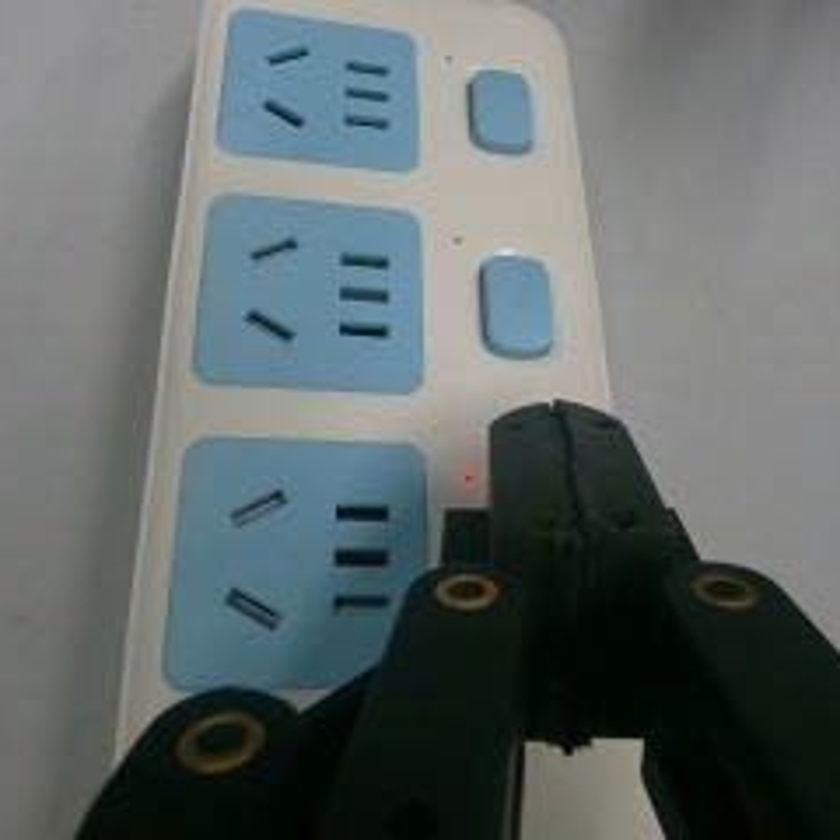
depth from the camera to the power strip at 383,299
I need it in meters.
0.124
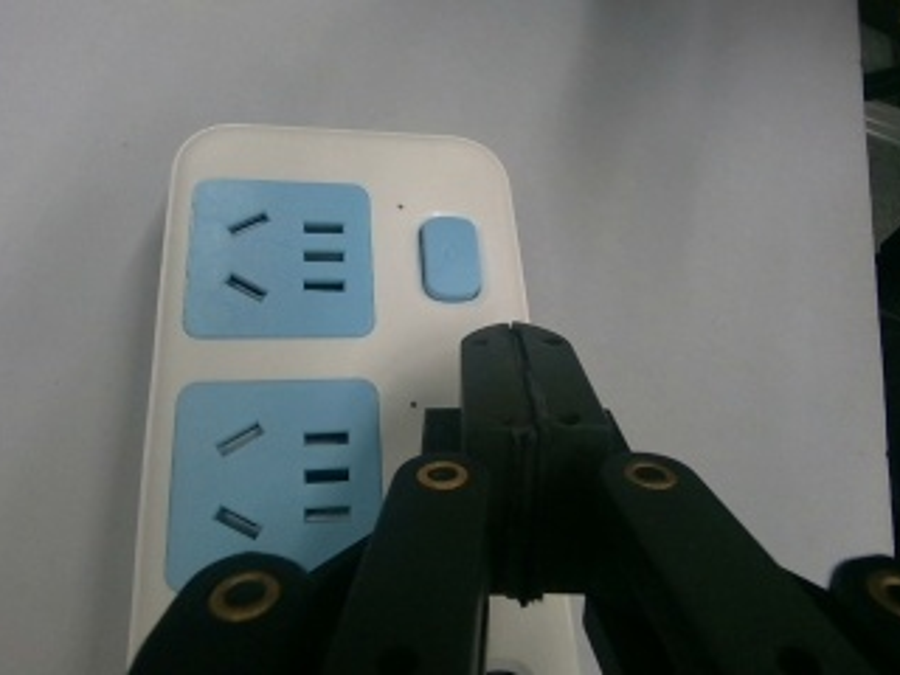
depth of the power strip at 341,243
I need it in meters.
0.120
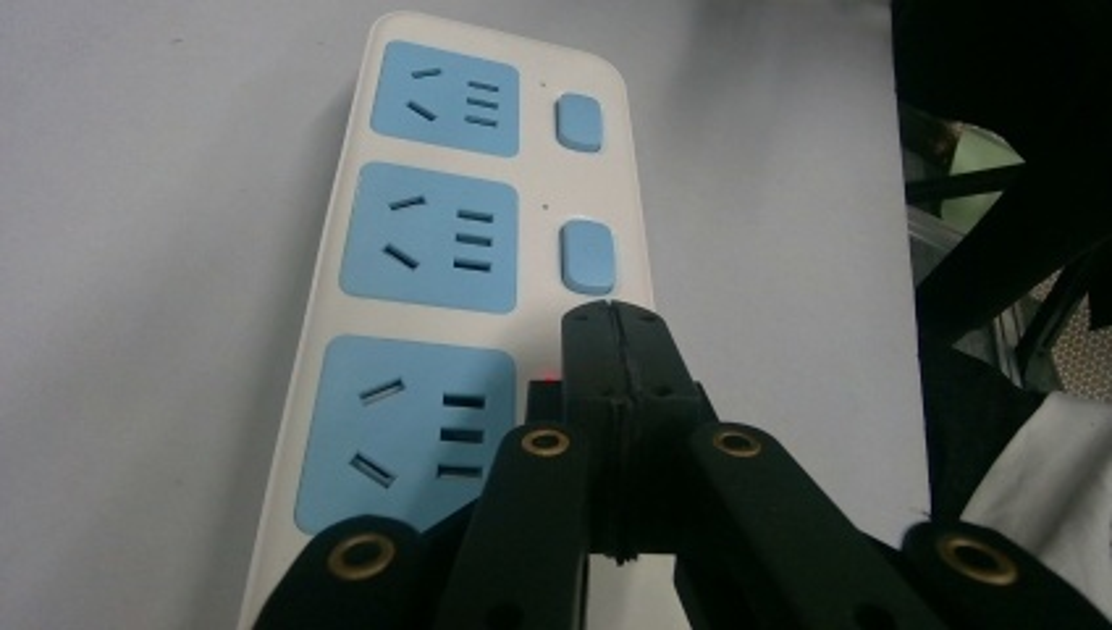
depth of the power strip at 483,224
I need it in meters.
0.122
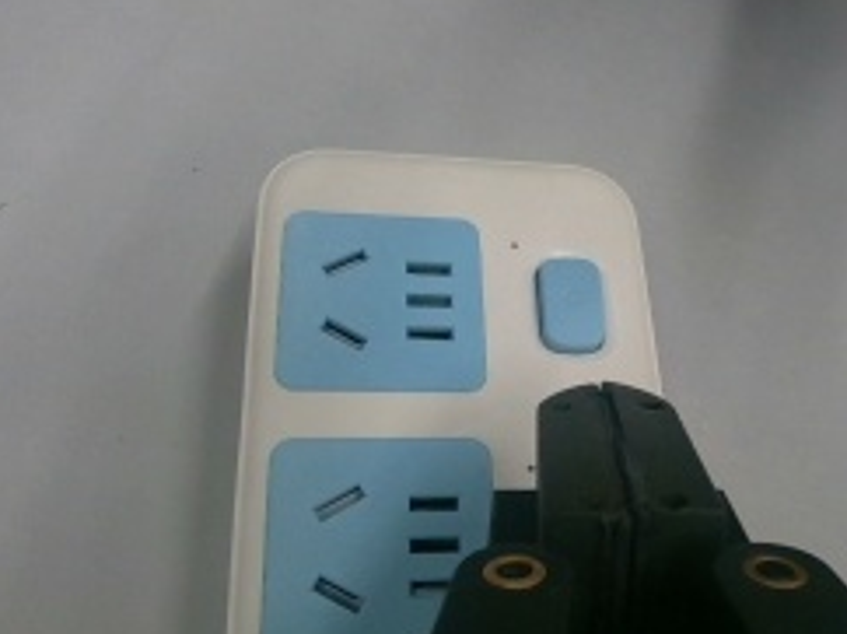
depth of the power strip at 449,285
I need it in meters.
0.133
